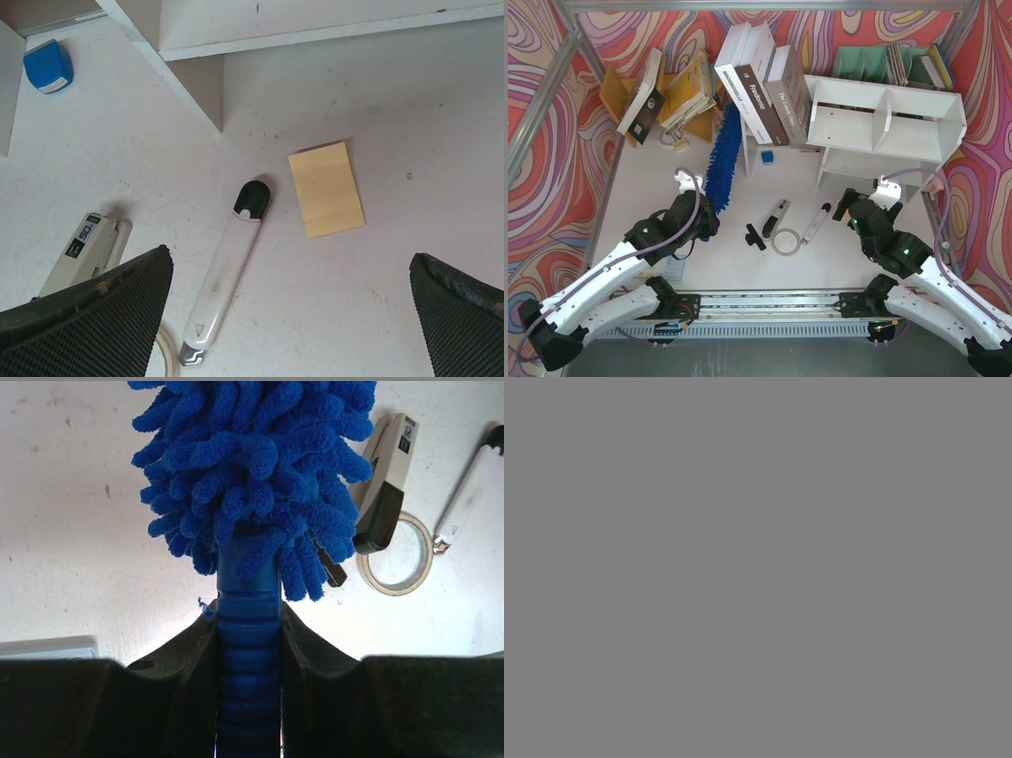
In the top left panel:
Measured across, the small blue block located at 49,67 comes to 4.9 cm.
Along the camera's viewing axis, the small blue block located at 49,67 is 40.5 cm out.
